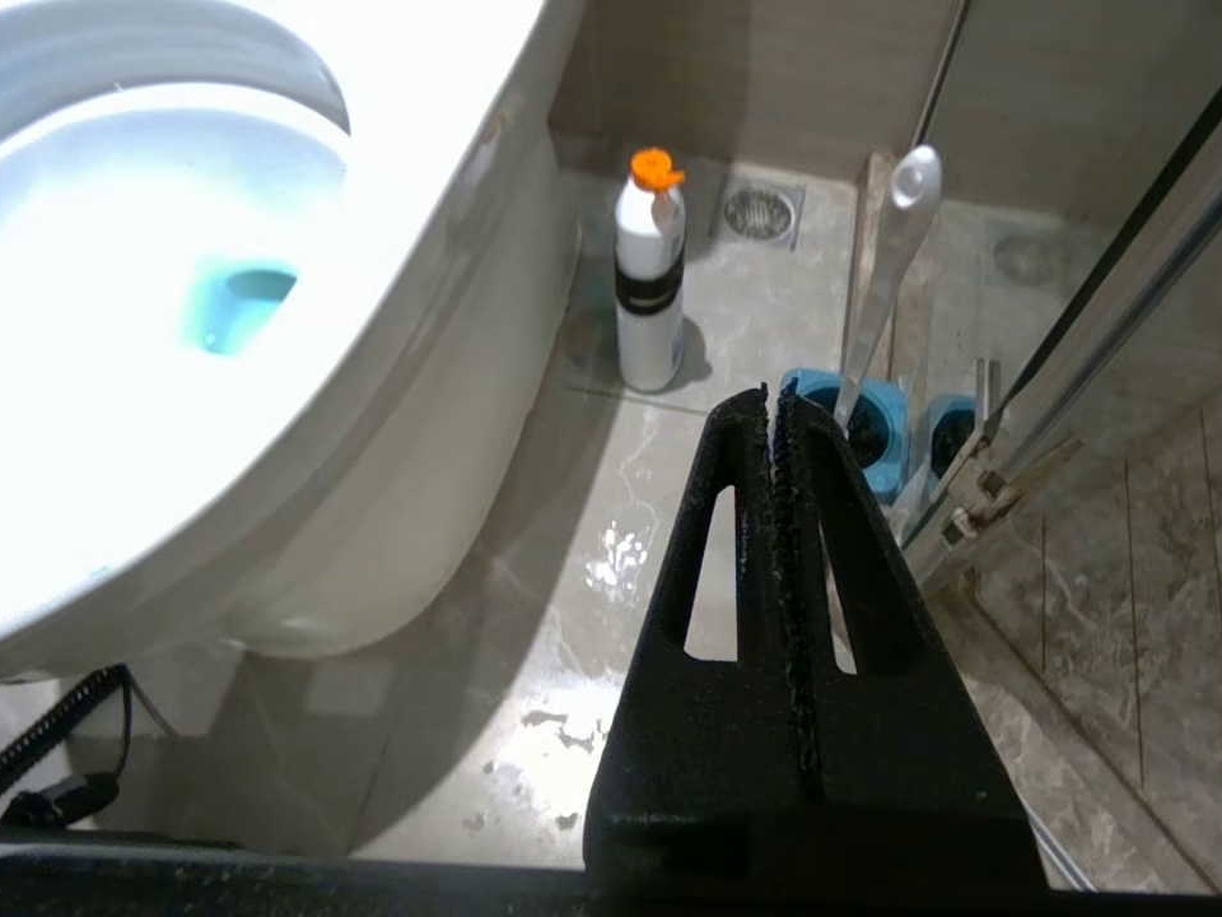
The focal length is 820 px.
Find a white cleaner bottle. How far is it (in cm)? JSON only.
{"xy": [652, 199], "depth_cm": 63.7}
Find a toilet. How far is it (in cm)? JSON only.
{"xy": [222, 233], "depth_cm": 58.9}
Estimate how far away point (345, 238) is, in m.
0.405
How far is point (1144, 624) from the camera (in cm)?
74.0
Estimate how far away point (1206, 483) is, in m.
0.818
